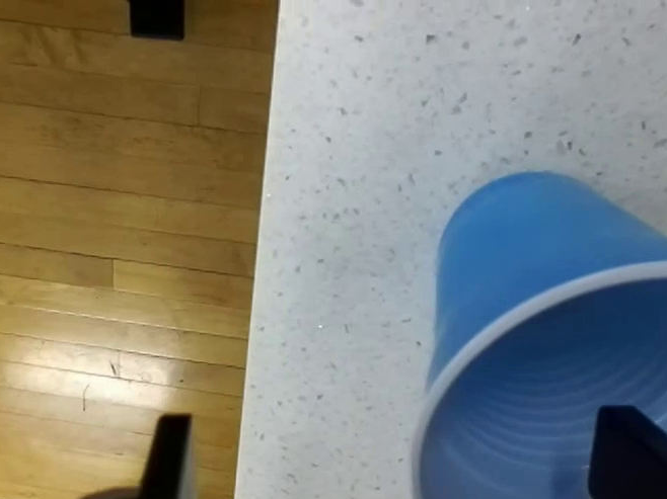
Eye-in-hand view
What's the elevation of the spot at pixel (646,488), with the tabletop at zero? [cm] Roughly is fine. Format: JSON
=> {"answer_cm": 13}
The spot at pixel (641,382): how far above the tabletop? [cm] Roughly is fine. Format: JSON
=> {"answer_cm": 6}
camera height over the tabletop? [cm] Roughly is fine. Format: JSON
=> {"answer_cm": 25}
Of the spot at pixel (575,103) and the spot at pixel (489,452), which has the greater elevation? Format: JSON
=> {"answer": "spot at pixel (489,452)"}
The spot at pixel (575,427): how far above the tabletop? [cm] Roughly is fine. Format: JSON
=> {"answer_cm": 6}
